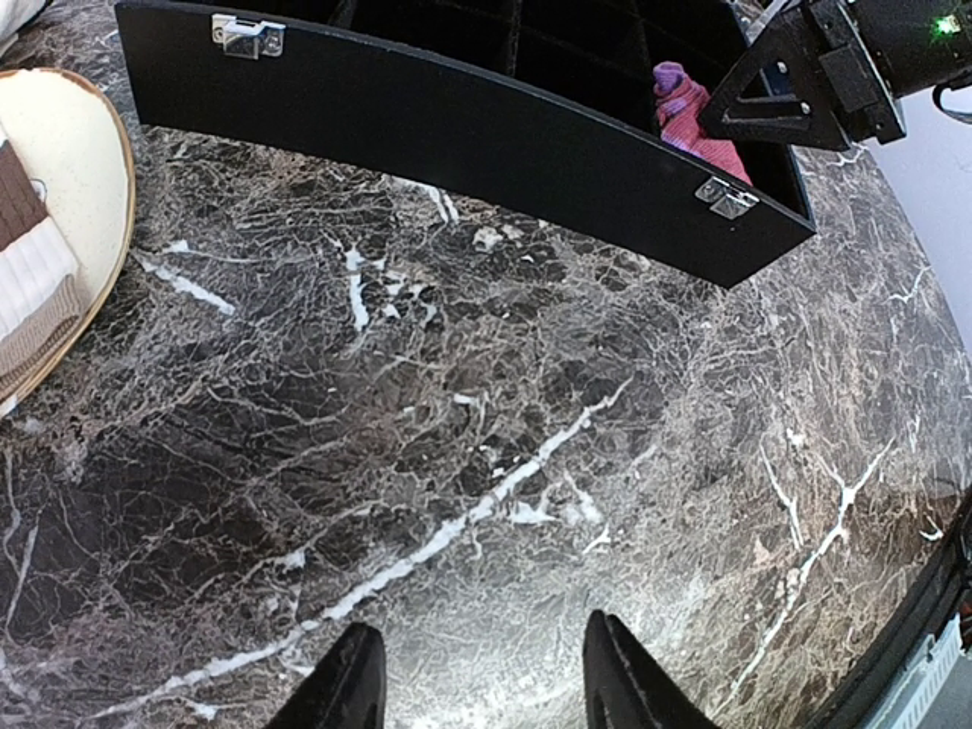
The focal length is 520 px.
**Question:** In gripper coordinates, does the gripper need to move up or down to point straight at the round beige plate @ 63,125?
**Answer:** up

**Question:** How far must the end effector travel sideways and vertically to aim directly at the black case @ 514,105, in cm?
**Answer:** right by 1.4 centimetres, up by 10.3 centimetres

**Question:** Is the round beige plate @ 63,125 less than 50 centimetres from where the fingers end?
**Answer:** yes

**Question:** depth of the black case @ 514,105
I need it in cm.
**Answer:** roughly 19.3 centimetres

